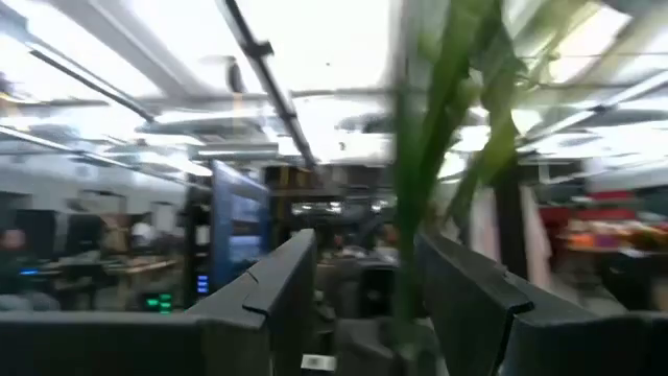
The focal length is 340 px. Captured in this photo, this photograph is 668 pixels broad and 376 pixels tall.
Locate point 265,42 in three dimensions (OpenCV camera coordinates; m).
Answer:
(-0.421, -0.882, 1.992)

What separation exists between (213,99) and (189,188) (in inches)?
55.97

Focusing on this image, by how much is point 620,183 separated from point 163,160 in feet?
20.216

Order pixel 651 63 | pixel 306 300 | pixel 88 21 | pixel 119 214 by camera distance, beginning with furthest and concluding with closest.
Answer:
1. pixel 119 214
2. pixel 651 63
3. pixel 88 21
4. pixel 306 300

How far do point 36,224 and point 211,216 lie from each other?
3.664m

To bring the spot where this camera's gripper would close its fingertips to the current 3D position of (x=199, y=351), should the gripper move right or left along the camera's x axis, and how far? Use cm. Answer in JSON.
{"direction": "left", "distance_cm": 2.5}

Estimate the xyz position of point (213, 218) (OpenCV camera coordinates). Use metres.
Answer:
(-0.389, 0.086, 1.064)

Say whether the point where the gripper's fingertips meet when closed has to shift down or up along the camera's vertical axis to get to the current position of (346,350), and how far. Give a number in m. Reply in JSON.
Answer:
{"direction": "down", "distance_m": 0.090}

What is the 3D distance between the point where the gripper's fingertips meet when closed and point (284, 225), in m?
4.487

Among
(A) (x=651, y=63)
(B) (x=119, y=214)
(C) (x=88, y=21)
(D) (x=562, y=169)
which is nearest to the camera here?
(C) (x=88, y=21)

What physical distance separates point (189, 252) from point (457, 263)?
117.7cm

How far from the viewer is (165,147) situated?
460.8 cm

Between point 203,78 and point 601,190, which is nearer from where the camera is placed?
point 203,78

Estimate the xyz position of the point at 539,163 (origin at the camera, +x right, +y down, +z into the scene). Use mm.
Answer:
(2962, -409, 4909)

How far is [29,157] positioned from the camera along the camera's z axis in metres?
3.936

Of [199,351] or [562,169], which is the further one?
[562,169]

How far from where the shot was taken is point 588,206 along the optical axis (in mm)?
4577

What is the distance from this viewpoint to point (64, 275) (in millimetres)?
3353

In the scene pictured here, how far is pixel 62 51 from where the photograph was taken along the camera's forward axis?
315.8 centimetres

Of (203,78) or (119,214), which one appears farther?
(119,214)

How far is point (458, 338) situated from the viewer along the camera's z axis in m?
0.079

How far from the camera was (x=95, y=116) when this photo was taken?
13.503 ft

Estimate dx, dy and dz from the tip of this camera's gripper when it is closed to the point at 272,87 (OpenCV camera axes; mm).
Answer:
(-490, -803, 2432)

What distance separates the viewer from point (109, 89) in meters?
3.718

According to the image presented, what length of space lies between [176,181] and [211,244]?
412.9 centimetres

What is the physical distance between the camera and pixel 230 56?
3394 mm

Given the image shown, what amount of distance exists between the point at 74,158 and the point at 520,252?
16.884 feet
